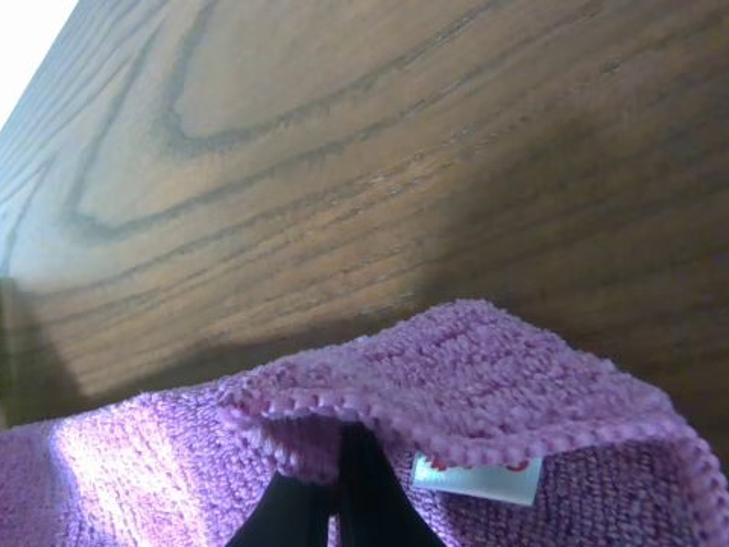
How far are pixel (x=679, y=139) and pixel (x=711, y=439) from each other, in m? Roughly 0.044 meters in a straight line.
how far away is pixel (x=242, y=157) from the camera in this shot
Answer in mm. That's 143 millimeters.
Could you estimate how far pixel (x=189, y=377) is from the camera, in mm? Somewhere near 158 millimeters.
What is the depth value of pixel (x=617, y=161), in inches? It's about 3.3 inches away.
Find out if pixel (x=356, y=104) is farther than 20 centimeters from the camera no
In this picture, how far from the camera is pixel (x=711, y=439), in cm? 7.4 centimeters from the camera.
